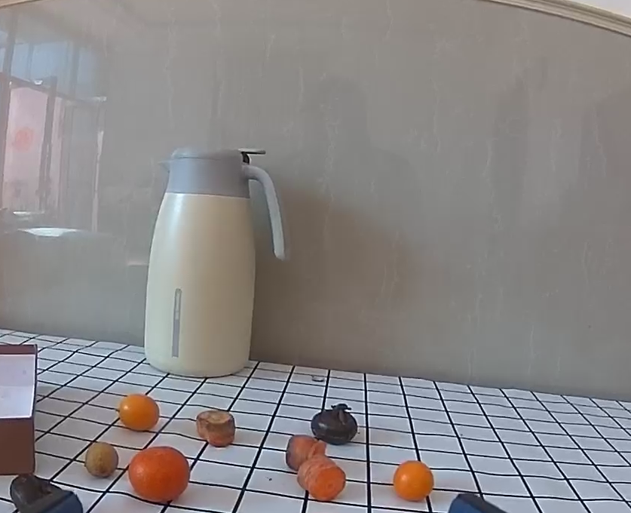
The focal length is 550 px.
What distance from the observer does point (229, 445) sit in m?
0.475

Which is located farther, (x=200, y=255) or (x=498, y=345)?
(x=498, y=345)

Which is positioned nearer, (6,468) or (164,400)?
(6,468)

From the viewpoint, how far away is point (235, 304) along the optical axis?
67.1 centimetres

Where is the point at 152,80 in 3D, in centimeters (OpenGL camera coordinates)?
(-23.2, 26.8, -78.2)

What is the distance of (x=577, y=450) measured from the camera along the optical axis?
1.768ft

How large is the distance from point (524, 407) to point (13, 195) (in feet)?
2.666

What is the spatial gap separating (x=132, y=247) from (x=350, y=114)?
14.36 inches

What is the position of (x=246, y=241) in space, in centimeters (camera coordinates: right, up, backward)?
(-8.4, 1.8, -68.1)

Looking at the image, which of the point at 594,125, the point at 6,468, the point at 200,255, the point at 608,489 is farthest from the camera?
the point at 594,125

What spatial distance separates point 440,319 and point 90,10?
0.713 metres

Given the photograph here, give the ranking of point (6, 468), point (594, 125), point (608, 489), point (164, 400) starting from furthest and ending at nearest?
point (594, 125) > point (164, 400) > point (608, 489) > point (6, 468)

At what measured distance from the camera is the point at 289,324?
2.556 feet

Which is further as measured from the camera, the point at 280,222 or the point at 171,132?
the point at 171,132

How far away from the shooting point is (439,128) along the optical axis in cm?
75.7

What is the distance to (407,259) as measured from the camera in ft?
2.519

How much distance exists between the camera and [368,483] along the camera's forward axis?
0.428m

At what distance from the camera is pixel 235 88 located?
2.537 ft

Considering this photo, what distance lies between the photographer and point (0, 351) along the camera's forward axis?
53.5cm

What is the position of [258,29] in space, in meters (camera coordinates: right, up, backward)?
(-0.075, 0.333, -0.767)

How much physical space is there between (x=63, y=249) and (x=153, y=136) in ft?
0.721

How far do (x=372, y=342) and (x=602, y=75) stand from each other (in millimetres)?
537

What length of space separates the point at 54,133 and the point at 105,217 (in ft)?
0.544
